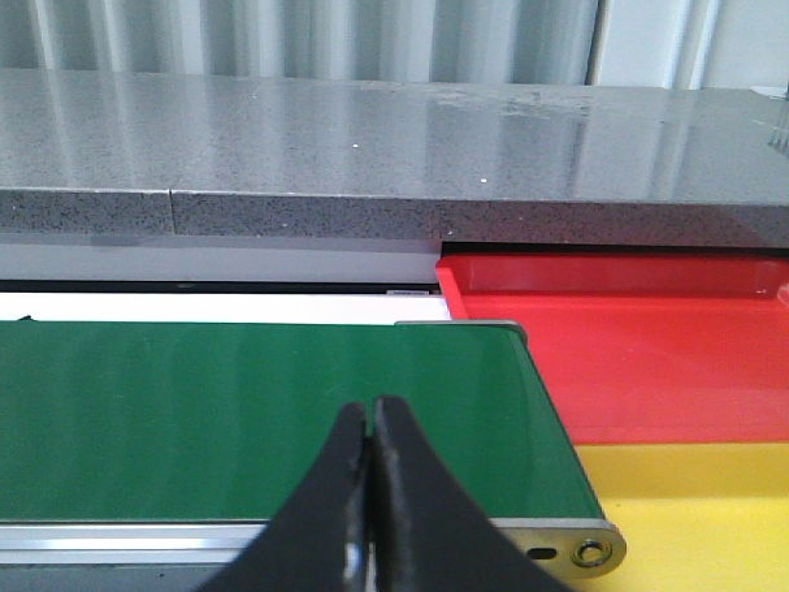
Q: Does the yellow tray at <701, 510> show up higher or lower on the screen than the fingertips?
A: The yellow tray at <701, 510> is lower in the photo.
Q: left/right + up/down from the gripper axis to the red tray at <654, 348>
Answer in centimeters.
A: Move 21.1 cm right and 15.2 cm down.
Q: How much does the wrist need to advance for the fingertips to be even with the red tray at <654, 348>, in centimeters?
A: About 34.2 cm.
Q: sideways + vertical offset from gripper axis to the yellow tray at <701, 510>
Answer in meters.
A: Go 0.171 m right and 0.166 m down.
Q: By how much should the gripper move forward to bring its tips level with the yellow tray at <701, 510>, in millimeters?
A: 180 mm or so.
